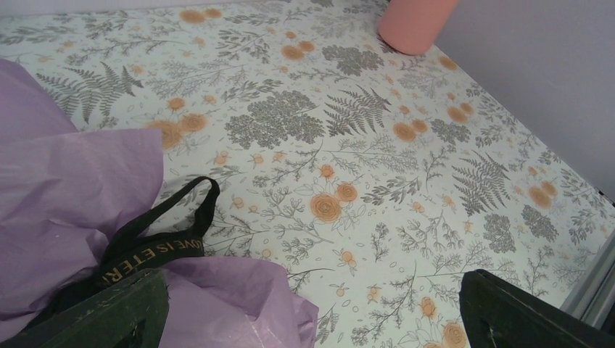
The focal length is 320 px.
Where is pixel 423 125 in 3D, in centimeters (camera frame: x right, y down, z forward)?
(19.7, -8.1, 53.9)

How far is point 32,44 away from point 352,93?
0.456 m

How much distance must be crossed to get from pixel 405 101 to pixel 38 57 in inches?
21.51

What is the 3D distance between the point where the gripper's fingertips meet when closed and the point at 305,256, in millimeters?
260

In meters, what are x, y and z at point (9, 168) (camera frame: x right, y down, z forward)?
(-0.209, -0.003, 0.217)

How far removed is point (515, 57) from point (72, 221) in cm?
81.9

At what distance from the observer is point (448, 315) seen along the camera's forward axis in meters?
0.355

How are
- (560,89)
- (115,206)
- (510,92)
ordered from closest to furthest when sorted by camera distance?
(115,206), (560,89), (510,92)

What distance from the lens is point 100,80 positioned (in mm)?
404

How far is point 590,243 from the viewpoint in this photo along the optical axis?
1.604 feet

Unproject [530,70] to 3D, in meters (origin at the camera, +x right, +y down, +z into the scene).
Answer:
(0.471, -0.217, 0.659)

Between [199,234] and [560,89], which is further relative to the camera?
[560,89]

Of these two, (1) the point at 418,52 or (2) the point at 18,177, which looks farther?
(1) the point at 418,52

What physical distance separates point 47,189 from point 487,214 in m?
0.519

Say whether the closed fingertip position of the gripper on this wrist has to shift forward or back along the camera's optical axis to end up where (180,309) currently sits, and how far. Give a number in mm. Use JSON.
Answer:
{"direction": "forward", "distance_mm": 126}

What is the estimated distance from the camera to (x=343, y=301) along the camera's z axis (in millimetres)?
331

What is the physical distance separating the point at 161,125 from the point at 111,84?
9.4cm

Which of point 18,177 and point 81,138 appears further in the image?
point 81,138

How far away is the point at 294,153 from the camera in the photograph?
0.426 metres

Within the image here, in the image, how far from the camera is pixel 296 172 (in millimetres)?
410

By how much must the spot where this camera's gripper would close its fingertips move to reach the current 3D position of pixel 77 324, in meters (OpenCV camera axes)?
(-0.048, -0.004, -0.033)

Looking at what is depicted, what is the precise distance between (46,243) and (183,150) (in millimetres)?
177

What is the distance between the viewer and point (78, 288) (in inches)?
8.63

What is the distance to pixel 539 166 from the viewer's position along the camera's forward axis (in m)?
0.570

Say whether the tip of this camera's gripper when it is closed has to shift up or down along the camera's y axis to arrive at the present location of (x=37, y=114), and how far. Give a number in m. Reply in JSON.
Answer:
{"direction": "up", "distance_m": 0.081}

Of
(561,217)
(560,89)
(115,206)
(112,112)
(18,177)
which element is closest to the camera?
(18,177)

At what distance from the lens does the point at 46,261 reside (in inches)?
8.58
